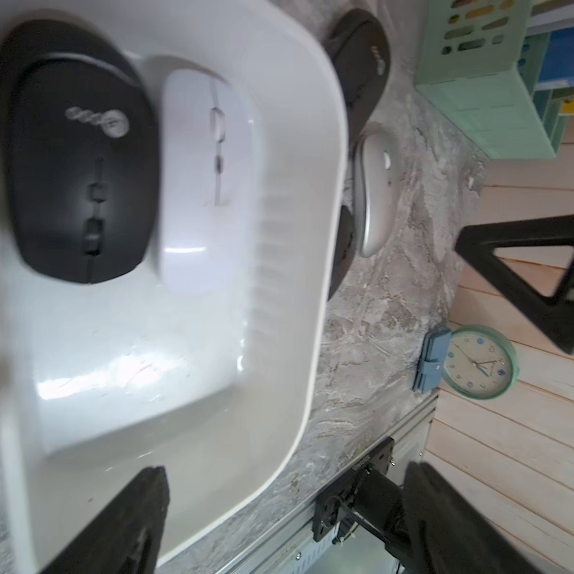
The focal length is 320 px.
Q: If this photo were mirrored horizontally, would the black mouse near x=78, y=134 appear to the right or left of the white mouse near x=205, y=118?
A: right
Q: If this photo were rotated 360 degrees, which side would the black mouse near x=78, y=134 be on, right or left?
A: left
